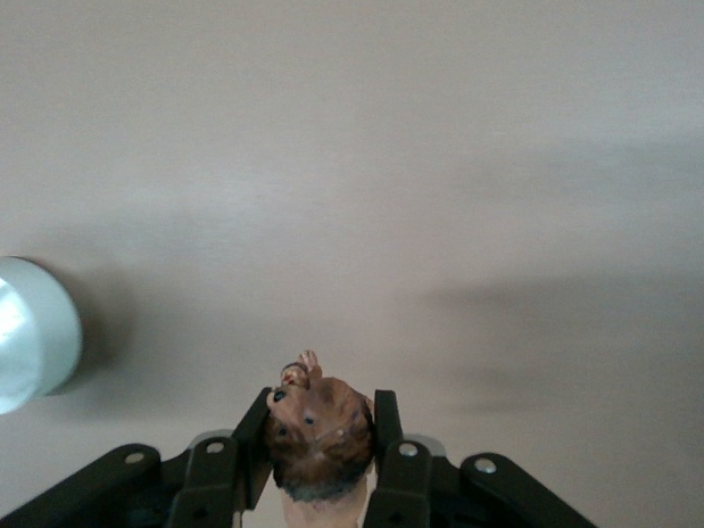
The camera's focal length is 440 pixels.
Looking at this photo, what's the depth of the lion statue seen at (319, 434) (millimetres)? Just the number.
119
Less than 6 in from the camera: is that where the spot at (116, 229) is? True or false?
False.
